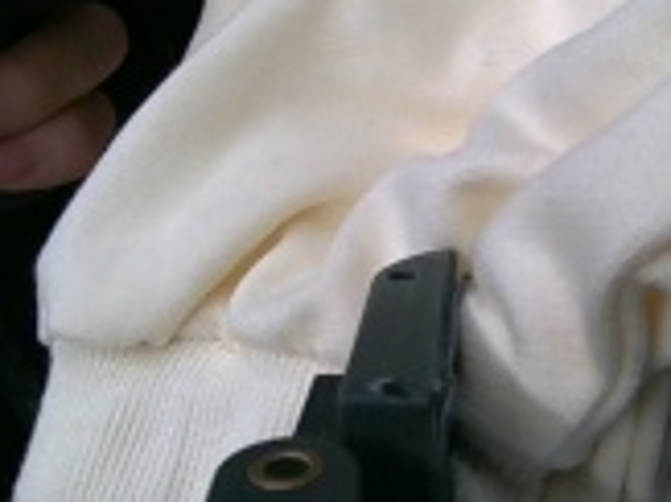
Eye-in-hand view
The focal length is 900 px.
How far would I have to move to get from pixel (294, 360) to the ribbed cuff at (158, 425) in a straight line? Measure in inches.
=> 0.9 inches
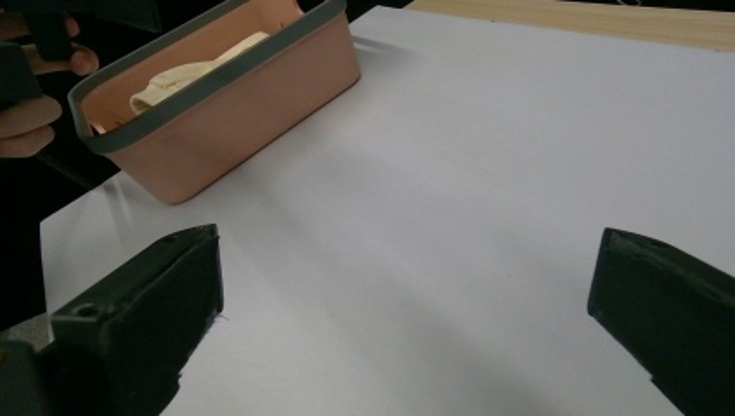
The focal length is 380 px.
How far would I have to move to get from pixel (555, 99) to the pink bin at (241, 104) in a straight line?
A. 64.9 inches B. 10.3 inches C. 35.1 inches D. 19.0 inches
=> B. 10.3 inches
